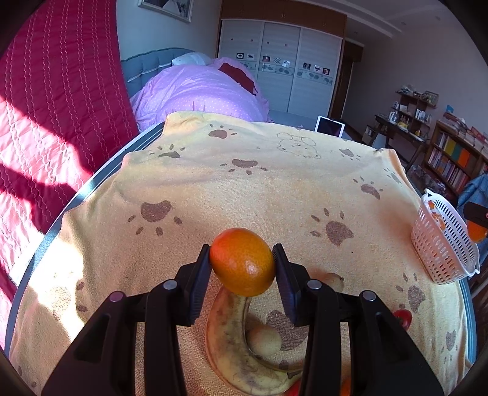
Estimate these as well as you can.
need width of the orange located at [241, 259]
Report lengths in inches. 1.3
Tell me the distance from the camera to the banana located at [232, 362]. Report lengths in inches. 3.6
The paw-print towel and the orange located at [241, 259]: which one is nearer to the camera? orange
